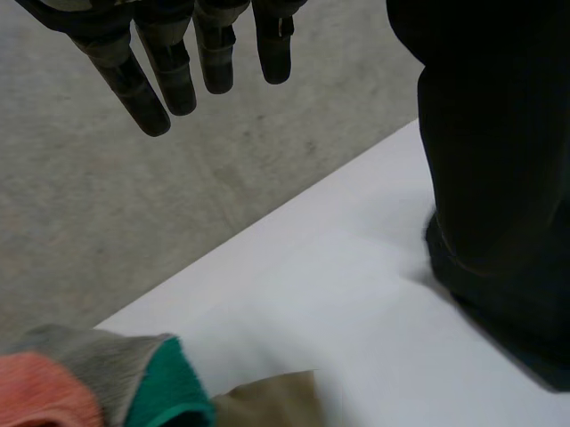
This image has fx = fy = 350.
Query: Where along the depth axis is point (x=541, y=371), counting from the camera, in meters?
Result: 0.23
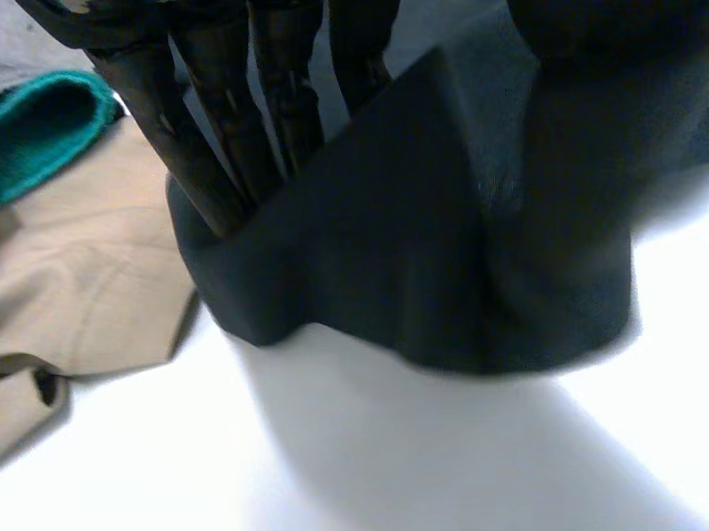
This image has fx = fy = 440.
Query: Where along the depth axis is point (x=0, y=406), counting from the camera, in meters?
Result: 0.15
